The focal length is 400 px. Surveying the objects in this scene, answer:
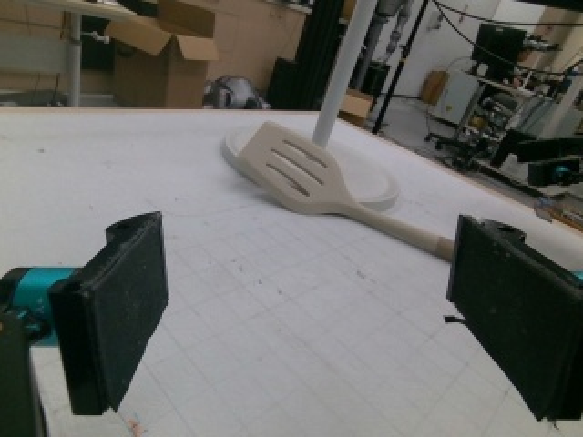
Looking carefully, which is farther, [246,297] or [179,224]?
[179,224]

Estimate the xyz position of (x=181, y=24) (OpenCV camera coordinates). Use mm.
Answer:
(-624, -1096, 2193)

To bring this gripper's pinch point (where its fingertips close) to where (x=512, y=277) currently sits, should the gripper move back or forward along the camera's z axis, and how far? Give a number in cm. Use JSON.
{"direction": "back", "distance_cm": 3.3}

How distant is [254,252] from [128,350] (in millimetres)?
206

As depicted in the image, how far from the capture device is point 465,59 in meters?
3.867

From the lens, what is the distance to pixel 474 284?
95 mm

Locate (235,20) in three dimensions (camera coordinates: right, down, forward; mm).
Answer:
(-384, -1355, 2685)

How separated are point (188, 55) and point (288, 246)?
2.007 meters

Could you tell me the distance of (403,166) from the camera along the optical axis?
1.924ft

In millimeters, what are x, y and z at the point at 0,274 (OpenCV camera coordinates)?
(-152, 29, 198)

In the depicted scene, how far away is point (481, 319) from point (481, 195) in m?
0.526

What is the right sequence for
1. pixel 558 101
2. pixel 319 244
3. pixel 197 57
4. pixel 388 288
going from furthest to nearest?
pixel 558 101, pixel 197 57, pixel 319 244, pixel 388 288

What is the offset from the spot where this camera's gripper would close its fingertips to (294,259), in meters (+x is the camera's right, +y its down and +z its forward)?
(-0.002, 0.022, 0.175)

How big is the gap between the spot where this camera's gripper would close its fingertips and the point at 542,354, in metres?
0.061

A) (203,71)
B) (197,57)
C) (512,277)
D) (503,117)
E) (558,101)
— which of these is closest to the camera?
(512,277)

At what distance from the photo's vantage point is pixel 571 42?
3.296m

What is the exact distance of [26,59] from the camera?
160.6 cm

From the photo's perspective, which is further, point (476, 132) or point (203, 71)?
point (476, 132)

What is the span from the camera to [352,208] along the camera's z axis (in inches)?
14.75

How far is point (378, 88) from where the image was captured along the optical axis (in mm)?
3585

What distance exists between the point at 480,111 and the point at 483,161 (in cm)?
67.9

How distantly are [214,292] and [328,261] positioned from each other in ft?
0.332

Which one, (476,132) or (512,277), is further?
(476,132)

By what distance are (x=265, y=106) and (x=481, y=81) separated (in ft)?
6.724

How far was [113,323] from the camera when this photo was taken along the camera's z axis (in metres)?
0.070

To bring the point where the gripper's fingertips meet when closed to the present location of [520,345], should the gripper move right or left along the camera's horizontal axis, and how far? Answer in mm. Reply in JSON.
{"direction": "right", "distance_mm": 41}

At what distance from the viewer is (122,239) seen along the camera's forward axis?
8.1cm
